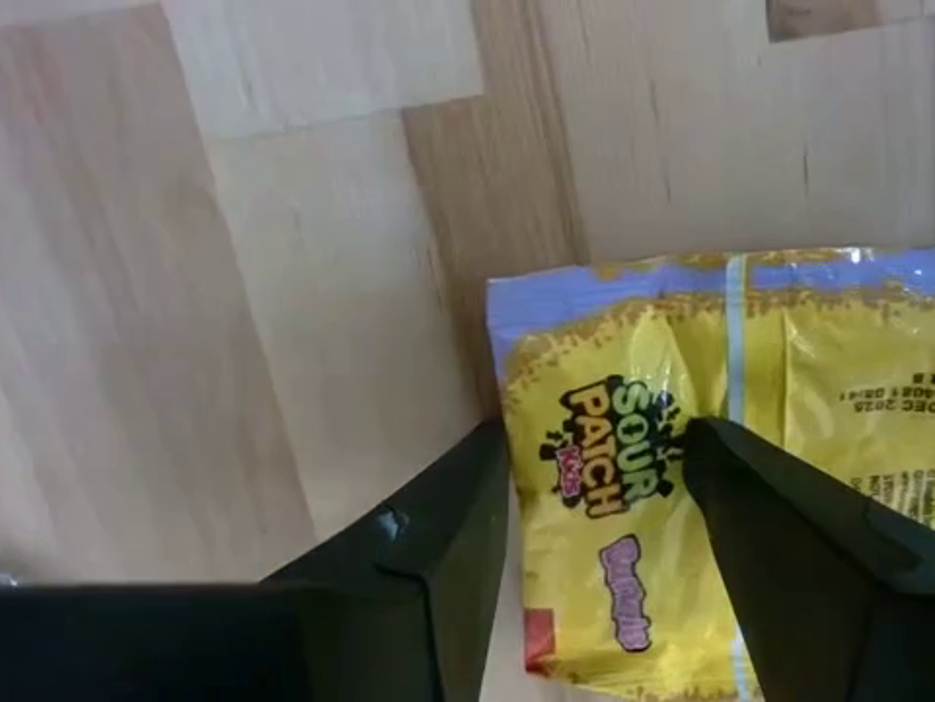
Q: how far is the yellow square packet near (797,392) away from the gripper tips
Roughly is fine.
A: ~0.03 meters
